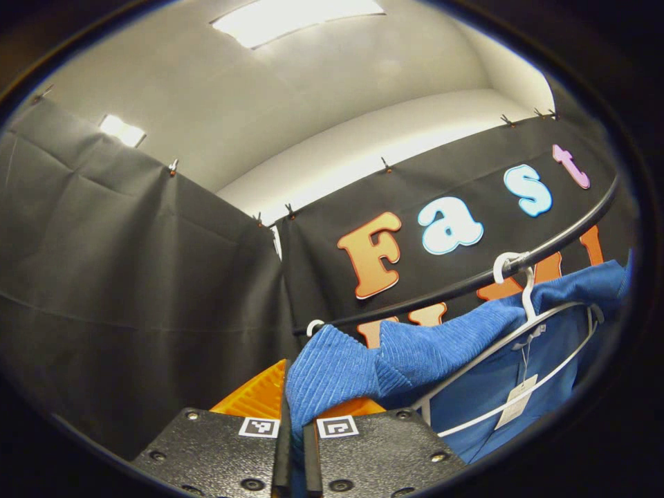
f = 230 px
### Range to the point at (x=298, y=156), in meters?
Roughly 1.928 m.

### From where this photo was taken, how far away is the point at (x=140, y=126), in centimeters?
Roughly 98.0 cm.

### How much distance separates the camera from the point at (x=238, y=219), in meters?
Roughly 0.913 m.

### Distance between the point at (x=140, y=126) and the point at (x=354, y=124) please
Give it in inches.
Roughly 75.6 in.

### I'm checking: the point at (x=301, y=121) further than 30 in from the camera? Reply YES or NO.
YES.

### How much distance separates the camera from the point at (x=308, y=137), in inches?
Roughly 77.2 in.

